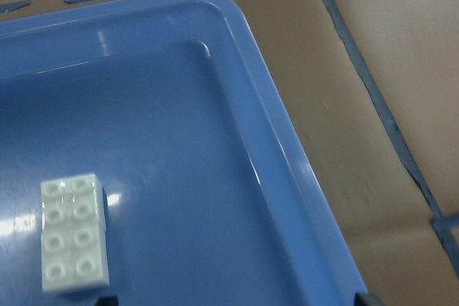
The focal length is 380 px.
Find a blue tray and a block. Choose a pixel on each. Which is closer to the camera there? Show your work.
Blue tray: at (146, 92), depth ~ 27.9 cm
Block: at (74, 222), depth ~ 21.7 cm
Comparison: 21.7 < 27.9
Closer to the camera: block
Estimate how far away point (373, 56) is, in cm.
30.1
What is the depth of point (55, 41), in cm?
27.1
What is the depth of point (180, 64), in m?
0.29
